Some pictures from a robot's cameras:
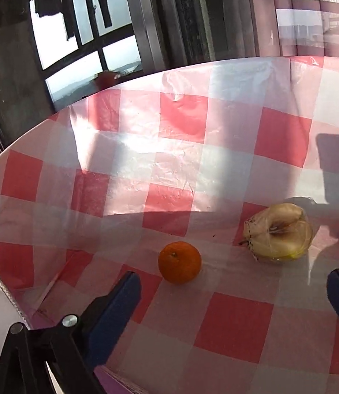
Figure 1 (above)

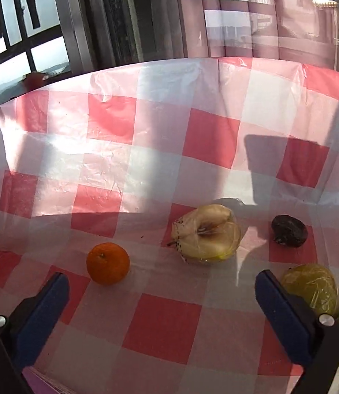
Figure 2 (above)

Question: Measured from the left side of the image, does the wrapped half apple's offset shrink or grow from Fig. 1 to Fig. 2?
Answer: shrink

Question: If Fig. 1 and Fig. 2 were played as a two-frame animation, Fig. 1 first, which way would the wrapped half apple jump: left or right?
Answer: left

